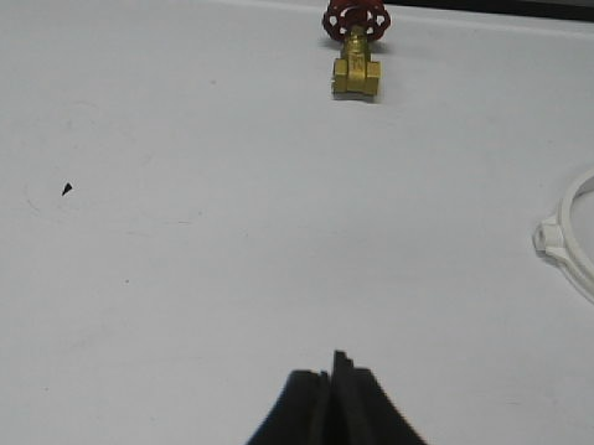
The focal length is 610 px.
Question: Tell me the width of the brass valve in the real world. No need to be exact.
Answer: Around 3 cm.

